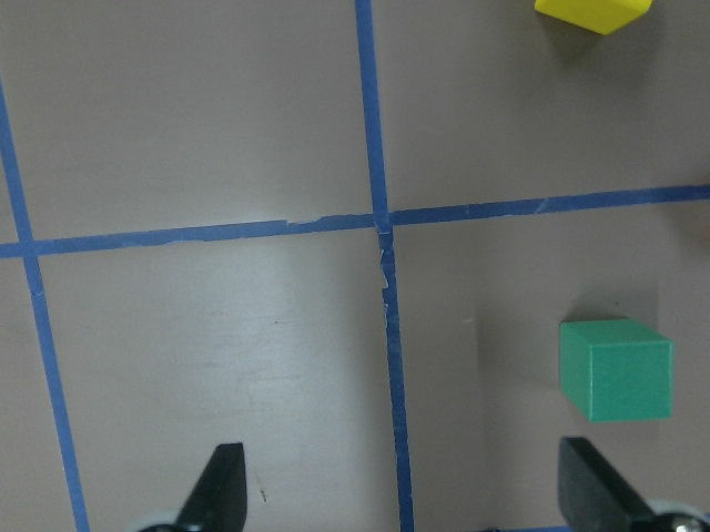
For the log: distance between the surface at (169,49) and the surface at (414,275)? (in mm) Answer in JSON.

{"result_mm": 212}

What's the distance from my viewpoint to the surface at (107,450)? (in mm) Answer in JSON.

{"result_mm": 372}

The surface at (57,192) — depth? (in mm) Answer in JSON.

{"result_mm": 339}

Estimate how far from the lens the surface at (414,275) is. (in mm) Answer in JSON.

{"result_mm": 345}

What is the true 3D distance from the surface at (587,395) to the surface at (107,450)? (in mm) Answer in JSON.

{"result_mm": 330}

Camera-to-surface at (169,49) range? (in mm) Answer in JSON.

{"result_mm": 321}

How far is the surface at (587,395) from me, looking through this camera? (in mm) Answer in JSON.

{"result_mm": 308}

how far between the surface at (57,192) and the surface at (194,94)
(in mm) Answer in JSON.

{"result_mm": 113}

